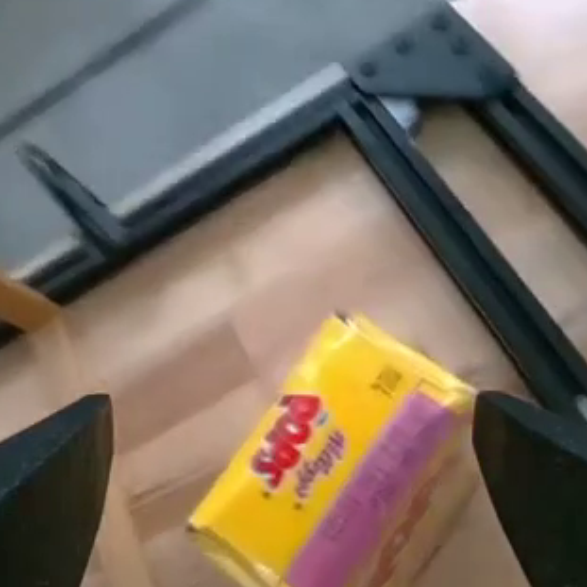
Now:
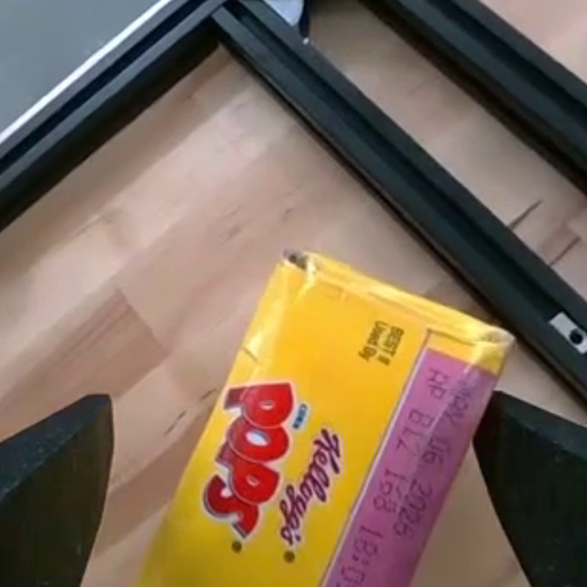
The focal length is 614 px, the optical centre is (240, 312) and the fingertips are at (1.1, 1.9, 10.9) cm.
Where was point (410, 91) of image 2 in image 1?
[495, 193]
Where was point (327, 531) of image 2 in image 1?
[325, 495]
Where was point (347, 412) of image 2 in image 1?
[354, 421]
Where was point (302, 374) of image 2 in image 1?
[329, 392]
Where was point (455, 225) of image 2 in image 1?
[507, 308]
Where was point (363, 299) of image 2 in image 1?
[380, 350]
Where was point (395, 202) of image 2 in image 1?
[460, 282]
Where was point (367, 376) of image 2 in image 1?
[371, 401]
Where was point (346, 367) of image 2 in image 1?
[359, 392]
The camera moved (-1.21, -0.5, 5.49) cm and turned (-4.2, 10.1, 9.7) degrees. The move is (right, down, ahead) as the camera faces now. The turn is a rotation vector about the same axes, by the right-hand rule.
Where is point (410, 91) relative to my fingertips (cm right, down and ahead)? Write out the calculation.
In image 1: (495, 193)
Lens distortion: small
With the camera's turn undone = (495, 193) rotated by (4.2, -10.1, -9.7) degrees = (353, 122)
Shift in x = 353 - 410 = -57 px
Pixels from centre = 353 - 240 = 113 px
Depth = (focal length * move right - pixels from centre * move ahead) / shift = (614 * (-1.21) - 113 * 5.49) / (-57) = (-742.94 - 620.37) / (-57) = -1363.31 / (-57) = 23.9 cm
Right of the camera = (x - centre x) * depth / focal length = (410 - 240) * 23.9 / 614 = 6.6 cm
Down from the camera = (y - centre y) * depth / focal length = (91 - 312) * 23.9 / 614 = -8.6 cm
Offset = (right, down, depth) - fingertips = (6.6, -8.6, 23.9) - (1.1, 1.9, 10.9) = (5.5, -10.5, 13.0) cm
Between the fingers? no
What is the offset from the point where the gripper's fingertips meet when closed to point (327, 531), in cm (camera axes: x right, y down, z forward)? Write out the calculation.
In image 1: (325, 495)
Lens distortion: small
With the camera's turn undone = (325, 495) rotated by (4.2, -10.1, -9.7) degrees = (241, 438)
Shift in y = 438 - 531 = -93 px
Pixels from centre = 438 - 312 = 126 px
Depth = (focal length * move down - pixels from centre * move ahead) / shift = (614 * (-0.5) - 126 * 5.49) / (-93) = (-307 - 691.74) / (-93) = -998.74 / (-93) = 10.7 cm
Right of the camera = (x - centre x) * depth / focal length = (327 - 240) * 10.7 / 614 = 1.5 cm
Down from the camera = (y - centre y) * depth / focal length = (531 - 312) * 10.7 / 614 = 3.8 cm
Offset = (right, down, depth) - fingertips = (1.5, 3.8, 10.7) - (1.1, 1.9, 10.9) = (0.4, 1.9, -0.2) cm
Between the fingers? maybe
